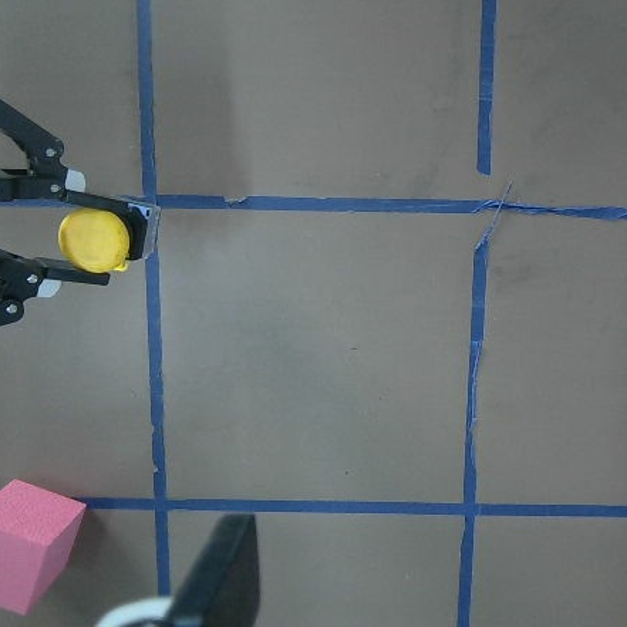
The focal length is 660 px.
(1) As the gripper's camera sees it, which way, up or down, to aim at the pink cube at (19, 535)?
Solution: Should be down.
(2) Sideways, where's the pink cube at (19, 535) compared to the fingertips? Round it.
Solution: I'd say 28cm to the left.
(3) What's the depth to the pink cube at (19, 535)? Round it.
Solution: 46cm.
